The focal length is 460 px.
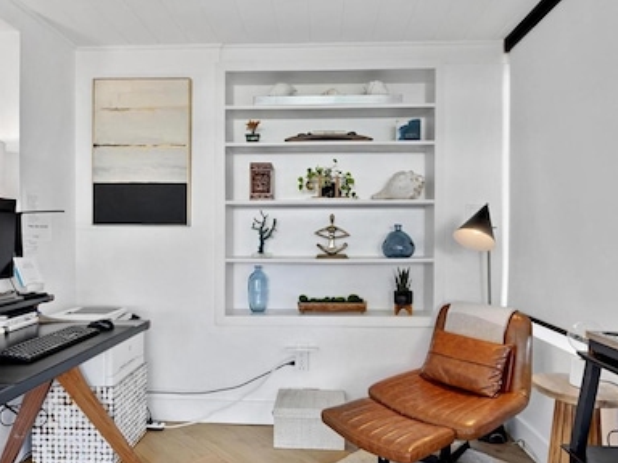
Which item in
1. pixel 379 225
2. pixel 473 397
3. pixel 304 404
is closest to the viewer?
pixel 473 397

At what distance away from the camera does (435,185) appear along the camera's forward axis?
3.03 meters

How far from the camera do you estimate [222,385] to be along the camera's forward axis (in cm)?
296

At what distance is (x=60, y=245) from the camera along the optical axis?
2797 mm

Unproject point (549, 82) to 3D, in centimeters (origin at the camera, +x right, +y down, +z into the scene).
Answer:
(123, -76, 250)

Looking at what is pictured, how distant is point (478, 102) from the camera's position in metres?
3.05

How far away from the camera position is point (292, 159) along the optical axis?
3.26 m

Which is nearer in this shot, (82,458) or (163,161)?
(82,458)

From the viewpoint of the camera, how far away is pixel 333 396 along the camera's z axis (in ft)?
9.31

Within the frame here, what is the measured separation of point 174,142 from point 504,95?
2.12 meters

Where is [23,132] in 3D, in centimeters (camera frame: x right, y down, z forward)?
(-152, -52, 241)

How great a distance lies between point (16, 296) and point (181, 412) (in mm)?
1340

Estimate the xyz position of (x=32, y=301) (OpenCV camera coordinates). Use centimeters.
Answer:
(-132, 33, 212)

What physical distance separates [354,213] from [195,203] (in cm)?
109

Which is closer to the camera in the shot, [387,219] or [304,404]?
[304,404]

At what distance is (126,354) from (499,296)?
91.4 inches

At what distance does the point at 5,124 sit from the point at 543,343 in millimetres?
3050

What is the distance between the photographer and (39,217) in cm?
257

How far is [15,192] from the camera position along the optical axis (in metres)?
2.36

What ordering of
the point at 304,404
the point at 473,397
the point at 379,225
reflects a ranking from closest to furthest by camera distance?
the point at 473,397, the point at 304,404, the point at 379,225

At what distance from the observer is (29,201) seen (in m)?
2.49

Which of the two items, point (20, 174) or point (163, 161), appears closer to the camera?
point (20, 174)

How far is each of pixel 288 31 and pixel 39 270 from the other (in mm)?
1968
